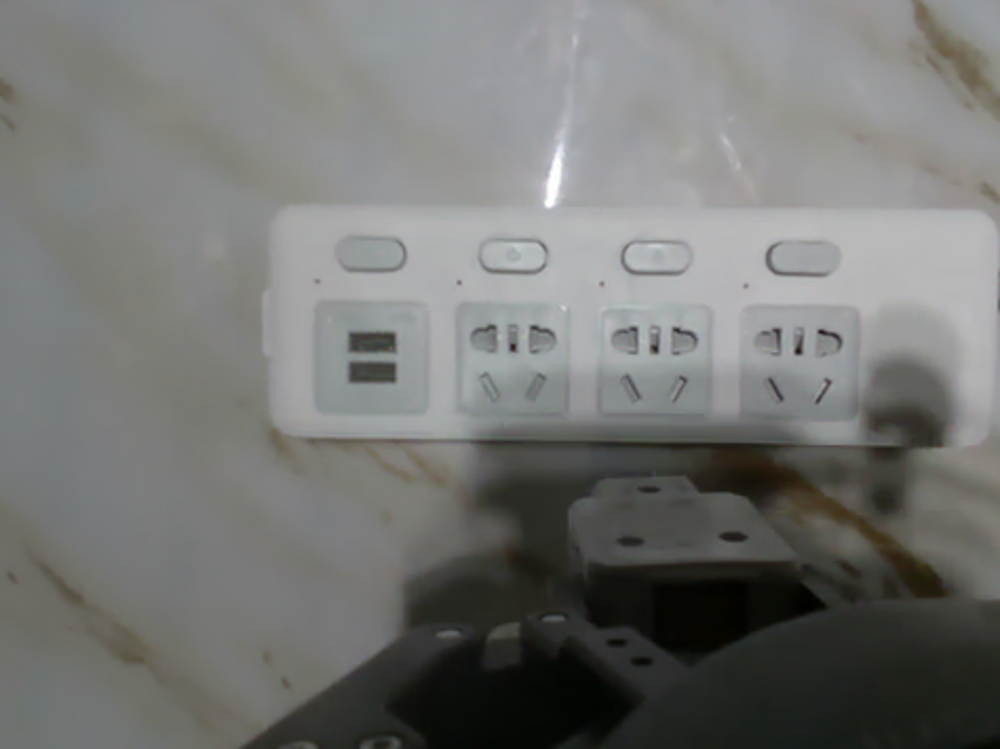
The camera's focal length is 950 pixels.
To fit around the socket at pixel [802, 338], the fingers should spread 33 mm.
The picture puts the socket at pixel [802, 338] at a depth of 276 mm.
